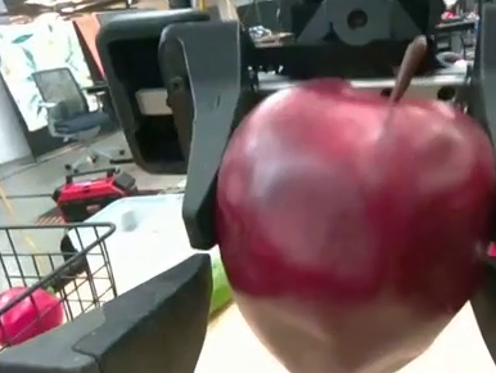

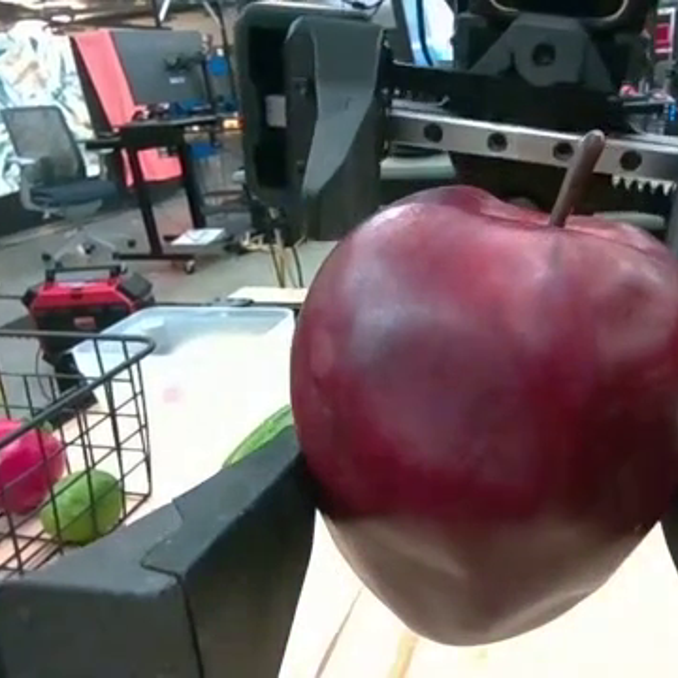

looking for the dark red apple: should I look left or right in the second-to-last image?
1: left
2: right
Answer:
2
